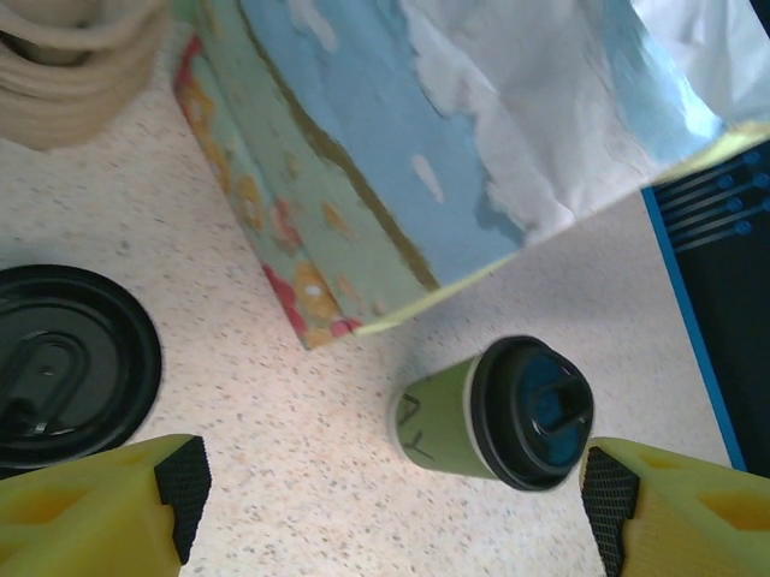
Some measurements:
**Starting from the centre of the picture, which direction leads away from the black lid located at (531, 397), right or left?**
left

**If a pan meant to centre the black lid went the right way but far too far, which edge of the view would the black lid drift toward, right or left?**
left

**To line up the gripper with the cup, which way, right or left, should the gripper be moved in the camera's view?**
right

